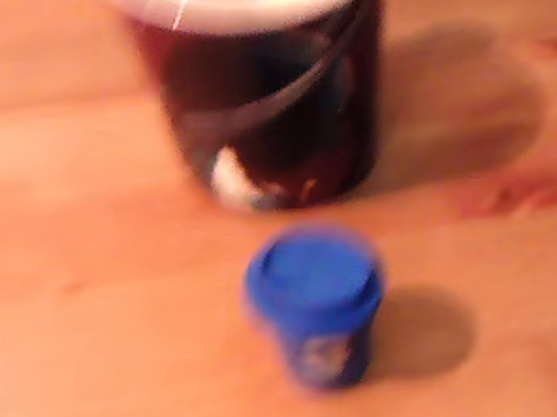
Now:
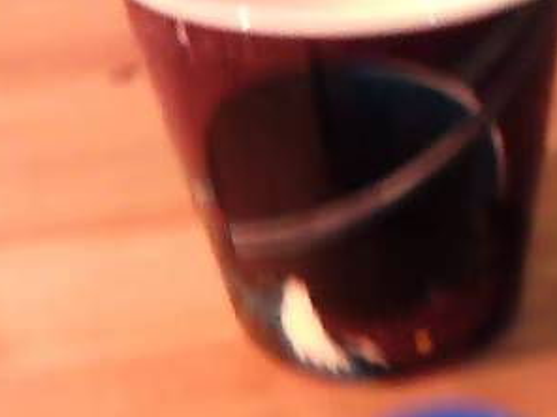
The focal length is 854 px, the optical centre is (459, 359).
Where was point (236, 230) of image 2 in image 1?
[188, 119]
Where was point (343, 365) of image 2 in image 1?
[259, 201]
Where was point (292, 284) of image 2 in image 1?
[226, 151]
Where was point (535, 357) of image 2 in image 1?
[383, 196]
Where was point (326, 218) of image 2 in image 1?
[242, 111]
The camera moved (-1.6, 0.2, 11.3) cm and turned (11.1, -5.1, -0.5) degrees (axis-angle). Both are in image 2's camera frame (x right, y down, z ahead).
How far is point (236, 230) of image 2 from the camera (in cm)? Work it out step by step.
In image 1: (188, 119)
Lens distortion: small
Corrected for the turn = (188, 119) rotated by (-11.1, 5.1, 0.5) degrees = (279, 292)
Shift in y = 292 - 230 = 62 px
Pixels from centre = 292 - 359 = -67 px
Depth = (focal length · move down - pixels from centre · move ahead) / shift = (854 · 0.2 - (-67) · 11.3) / 62 = (170.8 - (-757.1)) / 62 = 927.9 / 62 = 15.0 cm
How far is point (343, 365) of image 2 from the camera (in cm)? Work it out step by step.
In image 1: (259, 201)
Lens distortion: small
Corrected for the turn = (259, 201) rotated by (-11.1, 5.1, 0.5) degrees = (341, 368)
Shift in y = 368 - 365 = 3 px, too small to triangulate
Depth ≈ 17.8 cm
